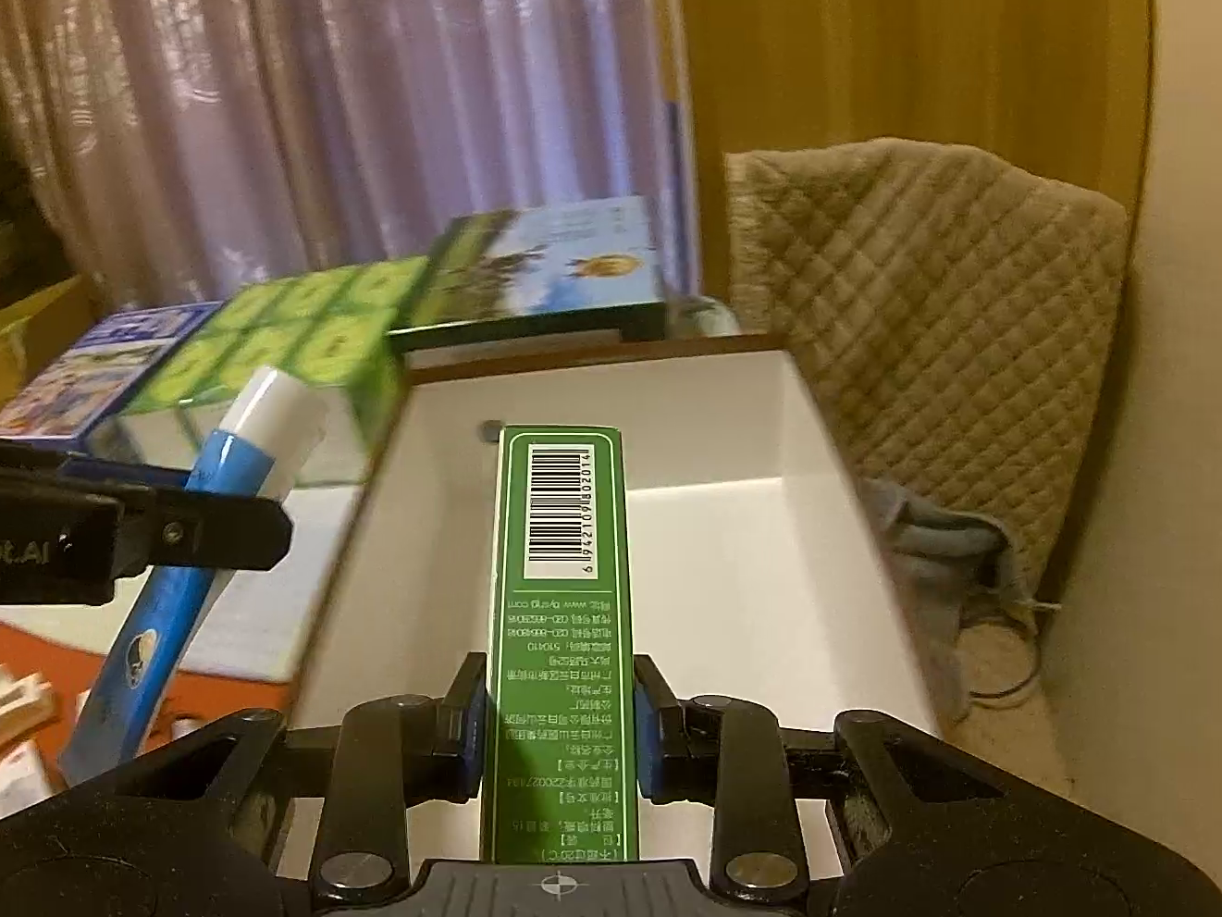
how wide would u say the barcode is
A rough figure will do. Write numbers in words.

Thirteen millimetres

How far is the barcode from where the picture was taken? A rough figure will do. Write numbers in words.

One hundred thirty-nine millimetres

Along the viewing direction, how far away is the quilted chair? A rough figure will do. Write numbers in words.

Five hundred fifty-two millimetres

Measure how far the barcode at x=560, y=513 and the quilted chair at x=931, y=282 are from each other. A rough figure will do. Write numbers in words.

Five hundred seventy-seven millimetres

